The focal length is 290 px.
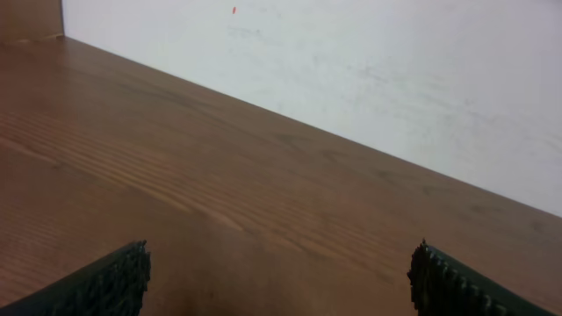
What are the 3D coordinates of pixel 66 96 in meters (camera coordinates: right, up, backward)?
(-0.327, 0.093, -0.426)

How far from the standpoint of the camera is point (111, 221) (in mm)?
278

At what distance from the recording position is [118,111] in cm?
43.6

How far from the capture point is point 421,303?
9.4 centimetres

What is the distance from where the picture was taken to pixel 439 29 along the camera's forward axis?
507mm

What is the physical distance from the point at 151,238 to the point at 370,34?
0.492 meters

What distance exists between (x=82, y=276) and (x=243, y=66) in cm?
56.6

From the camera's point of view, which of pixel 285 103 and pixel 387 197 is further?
pixel 285 103

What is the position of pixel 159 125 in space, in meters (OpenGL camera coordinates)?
(-0.191, 0.050, -0.441)

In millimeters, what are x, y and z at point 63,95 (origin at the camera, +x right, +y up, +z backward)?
(-333, 96, -429)

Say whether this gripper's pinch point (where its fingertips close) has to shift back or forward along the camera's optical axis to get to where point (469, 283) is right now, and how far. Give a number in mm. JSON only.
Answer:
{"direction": "back", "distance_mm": 24}

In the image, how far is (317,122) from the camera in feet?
2.046

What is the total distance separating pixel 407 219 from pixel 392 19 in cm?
35.3

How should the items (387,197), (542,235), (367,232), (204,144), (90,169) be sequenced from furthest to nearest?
(542,235)
(387,197)
(204,144)
(367,232)
(90,169)

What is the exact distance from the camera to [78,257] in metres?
0.240

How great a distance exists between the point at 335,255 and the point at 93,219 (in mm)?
257

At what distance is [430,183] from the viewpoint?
572 mm

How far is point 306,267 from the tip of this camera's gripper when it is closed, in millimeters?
228

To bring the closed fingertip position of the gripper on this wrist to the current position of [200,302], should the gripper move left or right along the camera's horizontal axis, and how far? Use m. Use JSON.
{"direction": "left", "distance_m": 0.069}

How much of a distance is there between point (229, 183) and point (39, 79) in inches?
13.98

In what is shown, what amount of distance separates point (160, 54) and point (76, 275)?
24.68 inches

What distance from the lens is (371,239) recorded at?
0.377 metres

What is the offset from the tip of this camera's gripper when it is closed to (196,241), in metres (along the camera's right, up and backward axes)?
(-0.087, -0.051, -0.194)

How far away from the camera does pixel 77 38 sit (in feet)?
2.014

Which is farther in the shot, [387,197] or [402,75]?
[402,75]

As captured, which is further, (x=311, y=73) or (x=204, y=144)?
(x=311, y=73)

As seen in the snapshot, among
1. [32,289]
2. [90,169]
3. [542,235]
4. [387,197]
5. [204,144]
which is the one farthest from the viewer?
[542,235]
